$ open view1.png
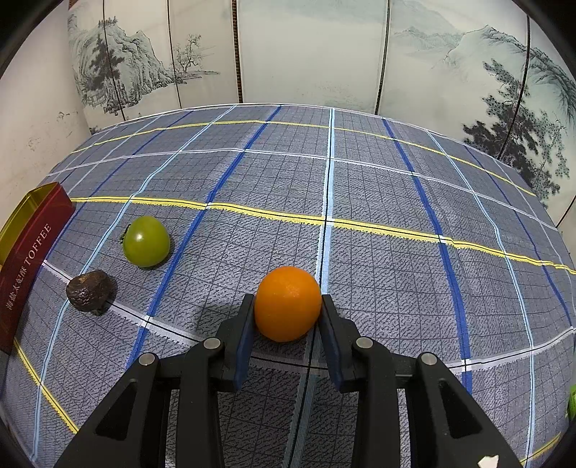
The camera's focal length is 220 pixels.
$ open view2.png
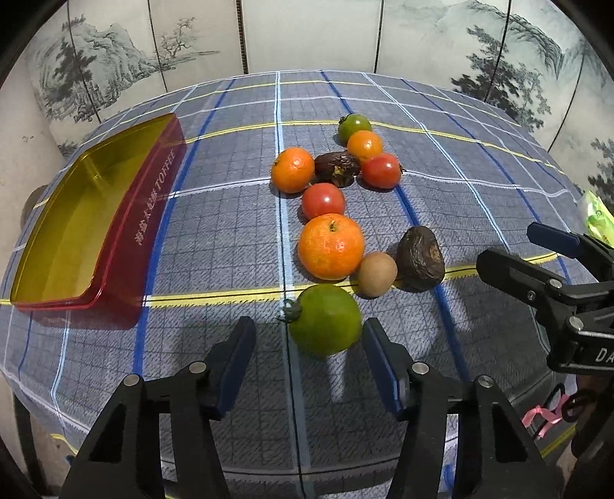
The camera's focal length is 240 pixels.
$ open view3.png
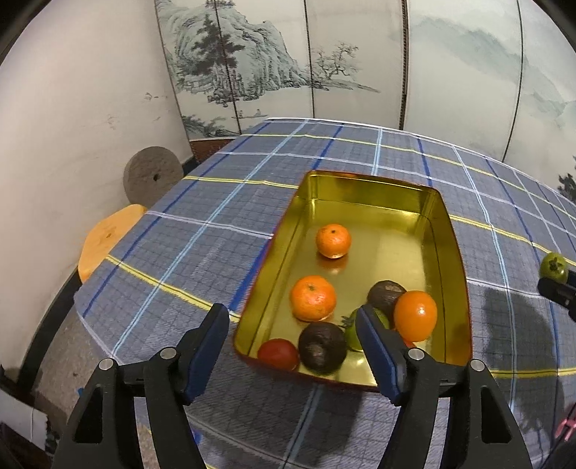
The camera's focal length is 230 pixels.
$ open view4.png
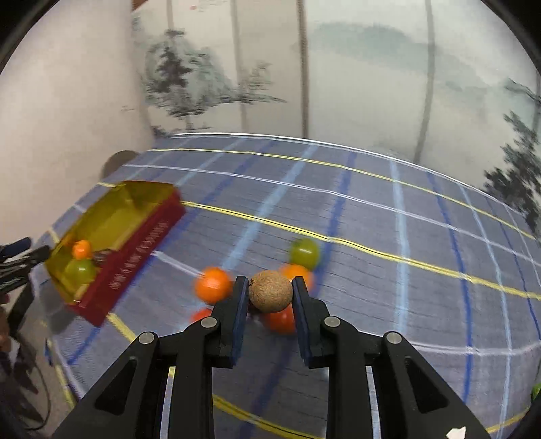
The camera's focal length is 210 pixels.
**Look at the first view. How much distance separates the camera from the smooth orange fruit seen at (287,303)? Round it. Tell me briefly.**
The camera is 4 inches from the smooth orange fruit seen at (287,303).

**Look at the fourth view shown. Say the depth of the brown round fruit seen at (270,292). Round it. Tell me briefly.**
Around 4 inches.

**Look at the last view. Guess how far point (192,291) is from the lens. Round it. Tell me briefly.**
Looks like 8 inches.

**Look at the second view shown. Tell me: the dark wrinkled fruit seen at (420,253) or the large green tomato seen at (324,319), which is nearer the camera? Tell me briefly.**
The large green tomato is in front.

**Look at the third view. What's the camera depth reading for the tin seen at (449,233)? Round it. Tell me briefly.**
Maybe 8 inches.

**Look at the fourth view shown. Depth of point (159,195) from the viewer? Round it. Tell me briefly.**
Its depth is about 13 inches.

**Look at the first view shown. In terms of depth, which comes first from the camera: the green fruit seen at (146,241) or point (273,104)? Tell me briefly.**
I'd say the green fruit seen at (146,241).

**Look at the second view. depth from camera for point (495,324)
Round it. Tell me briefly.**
Close to 5 inches.

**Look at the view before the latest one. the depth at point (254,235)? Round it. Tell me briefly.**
Roughly 11 inches.

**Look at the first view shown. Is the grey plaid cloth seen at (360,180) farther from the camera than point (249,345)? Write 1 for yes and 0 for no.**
1

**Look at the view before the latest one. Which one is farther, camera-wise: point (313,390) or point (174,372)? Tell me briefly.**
Point (313,390) lies farther out.

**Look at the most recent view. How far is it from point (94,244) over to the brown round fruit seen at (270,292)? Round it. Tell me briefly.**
14 inches

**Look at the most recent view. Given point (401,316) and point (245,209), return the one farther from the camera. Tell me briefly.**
Point (245,209) is farther.

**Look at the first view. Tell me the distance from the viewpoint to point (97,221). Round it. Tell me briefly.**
7 inches, roughly.

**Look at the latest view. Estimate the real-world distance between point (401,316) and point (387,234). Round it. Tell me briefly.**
I get 5 inches.

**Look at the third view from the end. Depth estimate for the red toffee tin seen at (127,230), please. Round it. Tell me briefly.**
Around 5 inches.

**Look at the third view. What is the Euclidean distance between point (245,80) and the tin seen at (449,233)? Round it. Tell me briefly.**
Best guess: 51 inches.

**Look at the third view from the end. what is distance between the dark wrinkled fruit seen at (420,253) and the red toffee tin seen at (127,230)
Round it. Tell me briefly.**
Estimated: 8 inches.

